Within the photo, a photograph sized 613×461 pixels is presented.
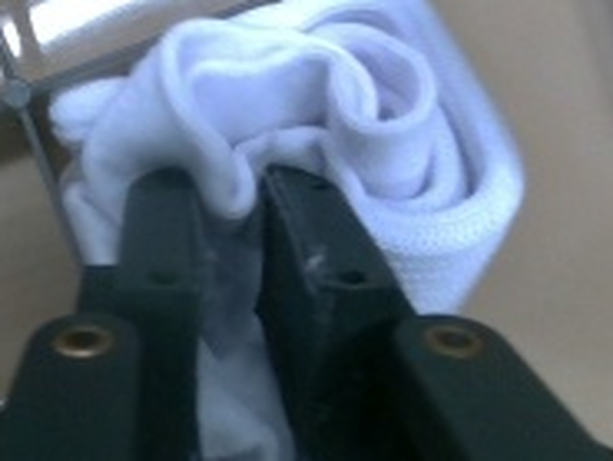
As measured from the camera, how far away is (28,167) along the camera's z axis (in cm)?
13.8

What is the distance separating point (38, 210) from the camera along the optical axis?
139mm

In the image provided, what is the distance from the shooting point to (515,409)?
2.60 inches

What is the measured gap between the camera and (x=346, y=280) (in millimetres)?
78

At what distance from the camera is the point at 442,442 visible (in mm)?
64

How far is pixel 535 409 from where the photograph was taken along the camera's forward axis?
0.218 ft
